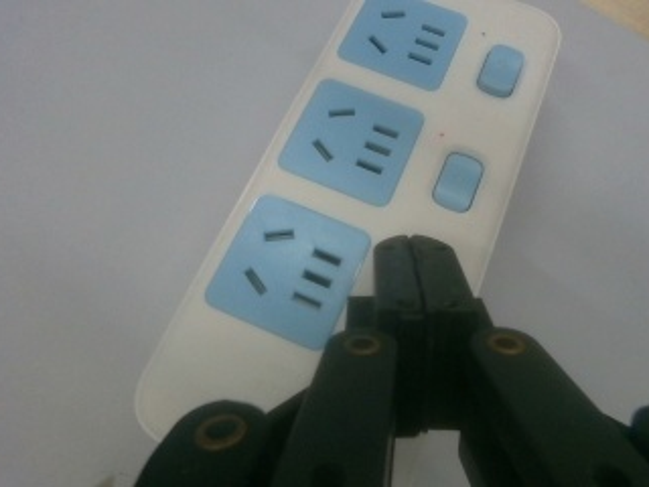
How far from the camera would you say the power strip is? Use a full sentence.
From the viewpoint of this photo, the power strip is 129mm away.
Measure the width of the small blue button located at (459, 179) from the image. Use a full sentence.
The real-world width of the small blue button located at (459, 179) is close to 11mm.
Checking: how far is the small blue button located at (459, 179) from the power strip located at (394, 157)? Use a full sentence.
The small blue button located at (459, 179) and the power strip located at (394, 157) are 20mm apart.
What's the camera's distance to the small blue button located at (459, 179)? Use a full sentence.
The small blue button located at (459, 179) lies at roughly 128mm from the camera.
